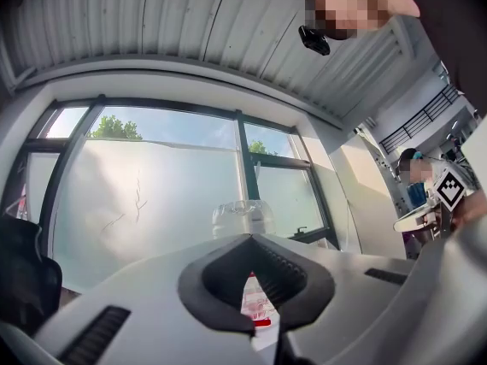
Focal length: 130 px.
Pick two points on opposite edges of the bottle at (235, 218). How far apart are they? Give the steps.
Actual size ~ 22.0 cm
Edge pixels: (212, 220), (272, 215)
Apparent size = sqrt((272 - 212)**2 + (220 - 215)**2) = 60 px
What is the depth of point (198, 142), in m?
1.166
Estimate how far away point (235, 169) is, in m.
1.180
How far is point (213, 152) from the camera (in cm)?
117.1
